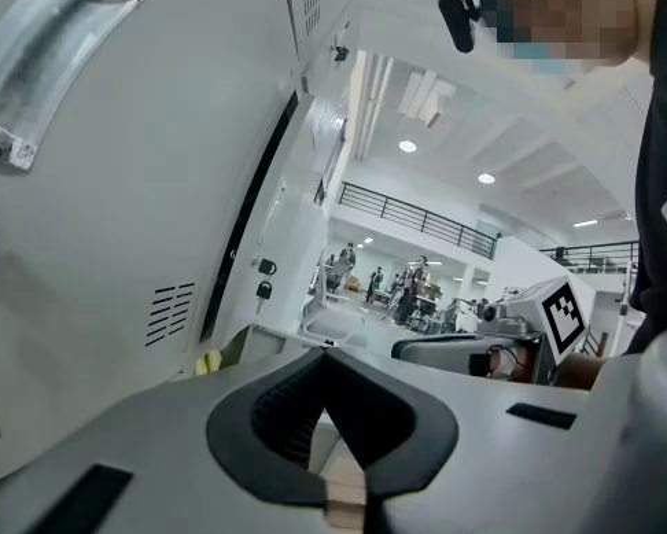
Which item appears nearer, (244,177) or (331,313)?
(244,177)

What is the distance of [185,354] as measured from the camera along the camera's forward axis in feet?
0.75

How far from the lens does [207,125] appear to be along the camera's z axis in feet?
0.44

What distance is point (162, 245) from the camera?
0.452 ft

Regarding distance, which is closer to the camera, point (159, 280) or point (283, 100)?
point (159, 280)

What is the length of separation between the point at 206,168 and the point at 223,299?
0.18 metres

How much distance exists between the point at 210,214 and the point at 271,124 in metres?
0.16

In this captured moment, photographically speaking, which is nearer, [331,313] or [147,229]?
[147,229]

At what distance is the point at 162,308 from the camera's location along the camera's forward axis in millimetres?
160

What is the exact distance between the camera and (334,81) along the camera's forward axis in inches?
16.51

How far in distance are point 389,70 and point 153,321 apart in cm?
501.9

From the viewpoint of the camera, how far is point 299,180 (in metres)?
0.43

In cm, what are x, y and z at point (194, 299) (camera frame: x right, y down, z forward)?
(-16.6, 4.2, 21.8)

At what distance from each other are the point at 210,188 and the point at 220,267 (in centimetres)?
12.0

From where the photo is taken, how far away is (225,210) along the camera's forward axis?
223 mm

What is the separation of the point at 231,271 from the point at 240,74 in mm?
232

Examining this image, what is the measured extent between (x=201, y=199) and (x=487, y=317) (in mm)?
324

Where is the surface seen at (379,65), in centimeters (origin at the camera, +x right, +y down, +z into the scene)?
(96.1, -390.0, 295.7)

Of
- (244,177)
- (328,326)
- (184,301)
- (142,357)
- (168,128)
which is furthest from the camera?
(328,326)

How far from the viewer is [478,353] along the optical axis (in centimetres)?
14.8

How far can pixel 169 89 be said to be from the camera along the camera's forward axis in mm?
80

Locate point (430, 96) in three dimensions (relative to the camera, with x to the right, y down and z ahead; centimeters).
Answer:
(210.4, -354.3, 336.2)

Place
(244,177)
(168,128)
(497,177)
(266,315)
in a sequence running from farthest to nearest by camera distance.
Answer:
1. (497,177)
2. (266,315)
3. (244,177)
4. (168,128)
